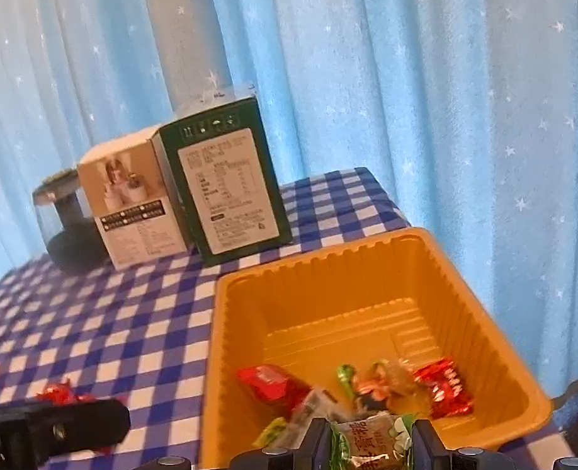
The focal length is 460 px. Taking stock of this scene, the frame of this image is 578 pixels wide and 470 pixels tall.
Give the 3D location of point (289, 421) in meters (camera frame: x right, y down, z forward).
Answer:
(-0.002, 0.131, 0.317)

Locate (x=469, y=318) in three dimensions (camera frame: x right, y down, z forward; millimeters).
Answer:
(133, 60, 328)

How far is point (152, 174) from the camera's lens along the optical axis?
0.668 metres

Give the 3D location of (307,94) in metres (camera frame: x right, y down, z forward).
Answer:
(0.027, -0.254, 0.830)

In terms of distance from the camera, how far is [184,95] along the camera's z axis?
0.819 metres

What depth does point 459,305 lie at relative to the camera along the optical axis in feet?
1.140

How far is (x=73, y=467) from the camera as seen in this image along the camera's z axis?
0.372m

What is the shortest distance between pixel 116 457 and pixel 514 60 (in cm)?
82.3

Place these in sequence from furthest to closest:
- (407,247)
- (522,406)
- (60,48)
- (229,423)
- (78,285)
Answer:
(60,48) > (78,285) > (407,247) > (229,423) > (522,406)

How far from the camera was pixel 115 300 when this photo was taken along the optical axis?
2.083 feet

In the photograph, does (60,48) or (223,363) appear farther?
(60,48)

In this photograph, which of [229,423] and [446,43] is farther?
[446,43]

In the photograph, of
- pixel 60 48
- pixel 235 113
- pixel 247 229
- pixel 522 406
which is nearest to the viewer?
pixel 522 406

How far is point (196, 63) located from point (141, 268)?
1.205 feet

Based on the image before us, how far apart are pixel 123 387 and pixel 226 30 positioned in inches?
25.80

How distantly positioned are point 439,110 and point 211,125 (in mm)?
461

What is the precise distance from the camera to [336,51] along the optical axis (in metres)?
0.782

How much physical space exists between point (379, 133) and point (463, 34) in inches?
9.52

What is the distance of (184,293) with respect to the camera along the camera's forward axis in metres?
0.593

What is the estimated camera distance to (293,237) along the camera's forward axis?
0.655 m

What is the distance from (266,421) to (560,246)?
0.750 metres

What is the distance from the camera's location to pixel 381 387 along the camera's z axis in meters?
0.339

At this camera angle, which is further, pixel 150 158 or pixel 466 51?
pixel 466 51
